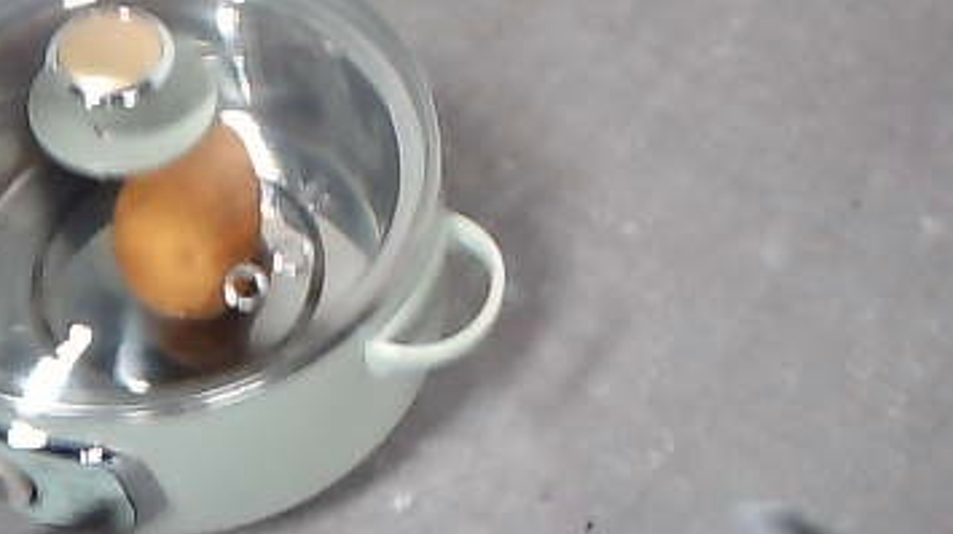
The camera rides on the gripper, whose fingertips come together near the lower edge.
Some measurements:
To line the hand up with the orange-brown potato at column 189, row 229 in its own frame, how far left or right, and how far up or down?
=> Left: 10.2 cm, down: 8.4 cm.
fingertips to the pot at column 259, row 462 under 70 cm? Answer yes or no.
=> Yes.
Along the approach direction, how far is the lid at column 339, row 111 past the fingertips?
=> 41.9 cm.
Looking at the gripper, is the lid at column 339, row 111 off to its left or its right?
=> Left.
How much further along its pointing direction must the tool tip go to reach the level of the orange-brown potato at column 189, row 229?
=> 36.2 cm.
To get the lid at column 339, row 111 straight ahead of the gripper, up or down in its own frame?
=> Down.
